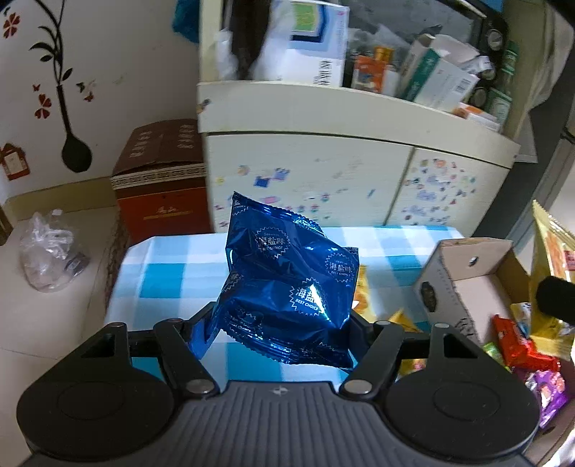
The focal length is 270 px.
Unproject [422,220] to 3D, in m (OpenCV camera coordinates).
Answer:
(0.247, -0.046, 0.414)

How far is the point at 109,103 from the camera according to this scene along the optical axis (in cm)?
57.6

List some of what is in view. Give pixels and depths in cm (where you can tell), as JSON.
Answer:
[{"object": "cream cabinet", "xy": [323, 169], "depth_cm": 32.1}, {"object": "box", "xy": [464, 287], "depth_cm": 31.6}, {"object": "blue-and-white checked table", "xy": [173, 277], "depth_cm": 31.1}, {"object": "red-brown carton", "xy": [158, 183], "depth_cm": 48.1}, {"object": "waffle packet", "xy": [553, 252]}, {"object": "clear plastic bag", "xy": [50, 255]}]

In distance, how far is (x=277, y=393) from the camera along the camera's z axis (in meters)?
0.06

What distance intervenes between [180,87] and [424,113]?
0.62m

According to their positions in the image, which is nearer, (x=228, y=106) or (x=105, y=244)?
(x=228, y=106)

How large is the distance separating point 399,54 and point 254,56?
195mm

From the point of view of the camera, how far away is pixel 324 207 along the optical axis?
14.43 inches

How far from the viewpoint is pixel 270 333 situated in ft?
0.38

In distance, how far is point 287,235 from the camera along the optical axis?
135 millimetres

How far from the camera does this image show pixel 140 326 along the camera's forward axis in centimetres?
26.0

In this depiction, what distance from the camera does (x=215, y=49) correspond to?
20.9cm

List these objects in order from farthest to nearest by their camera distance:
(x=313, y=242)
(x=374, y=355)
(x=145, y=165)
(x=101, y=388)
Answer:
1. (x=145, y=165)
2. (x=313, y=242)
3. (x=374, y=355)
4. (x=101, y=388)

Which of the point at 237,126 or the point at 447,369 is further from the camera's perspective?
the point at 237,126

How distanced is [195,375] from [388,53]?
0.38m

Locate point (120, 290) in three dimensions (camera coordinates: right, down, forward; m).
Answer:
(-0.199, 0.055, 0.289)

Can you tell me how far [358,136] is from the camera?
29.2 cm

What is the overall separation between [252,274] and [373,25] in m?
0.39
